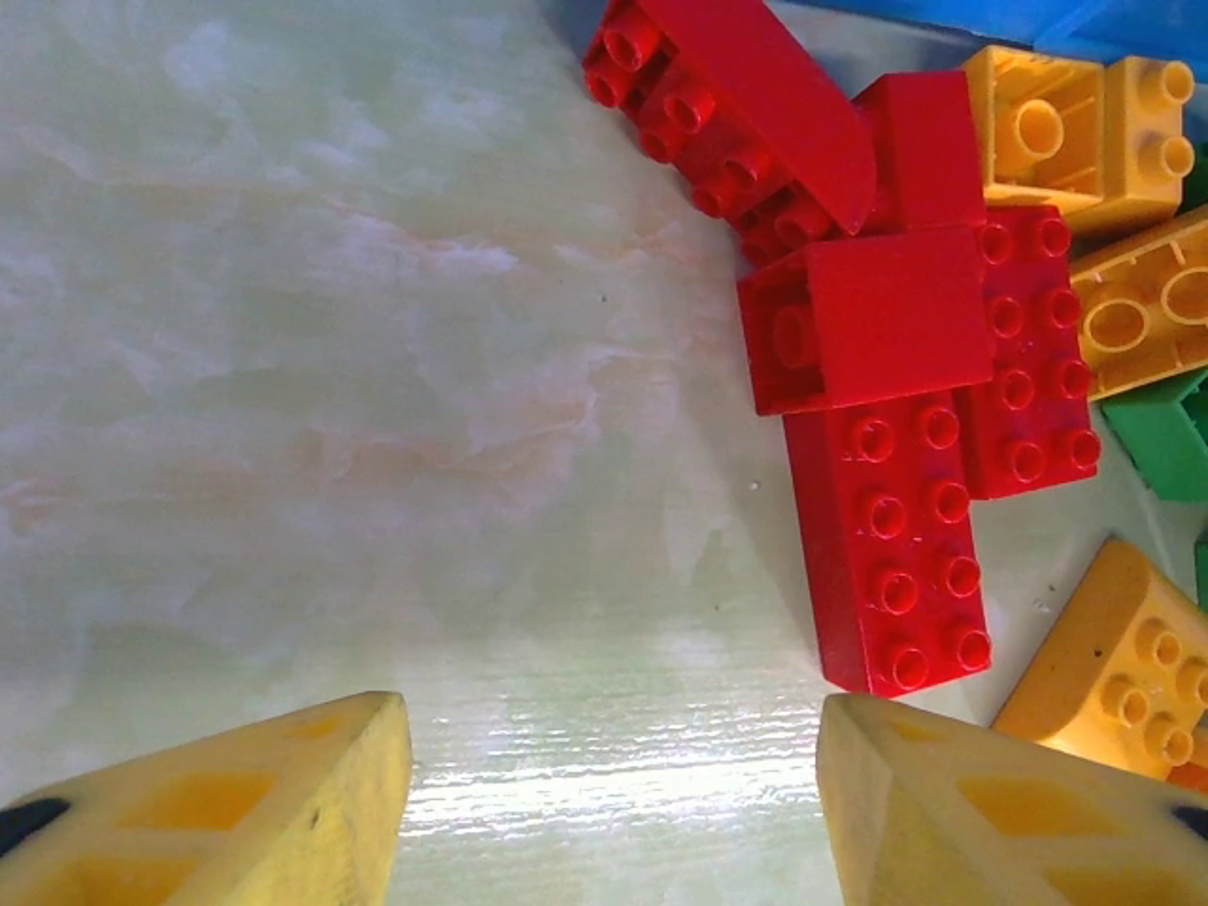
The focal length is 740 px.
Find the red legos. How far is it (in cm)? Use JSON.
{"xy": [888, 491], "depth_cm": 15.5}
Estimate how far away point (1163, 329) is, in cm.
17.5
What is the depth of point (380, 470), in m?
0.150
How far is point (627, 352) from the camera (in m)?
0.163
